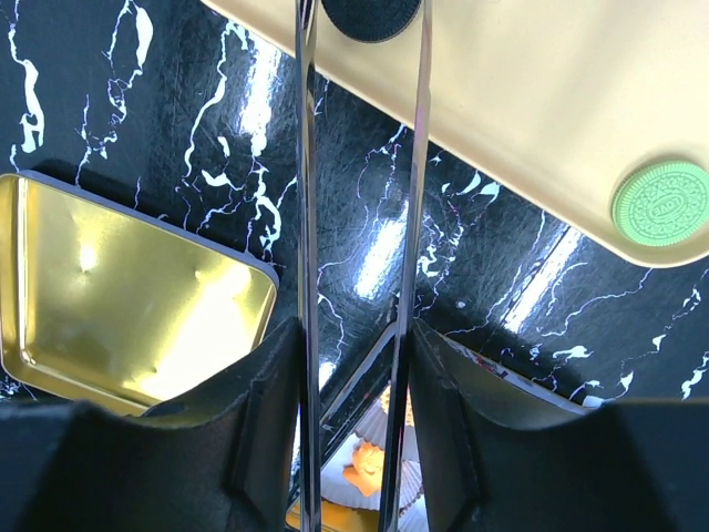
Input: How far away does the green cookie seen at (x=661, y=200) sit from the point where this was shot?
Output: The depth of the green cookie seen at (x=661, y=200) is 8.5 inches.
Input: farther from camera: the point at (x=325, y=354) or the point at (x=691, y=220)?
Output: Given the point at (x=325, y=354) and the point at (x=691, y=220), the farther one from the lens is the point at (x=325, y=354).
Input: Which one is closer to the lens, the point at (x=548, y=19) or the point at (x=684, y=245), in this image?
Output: Comparing how far the point at (x=548, y=19) and the point at (x=684, y=245) are from the camera, the nearer is the point at (x=548, y=19).
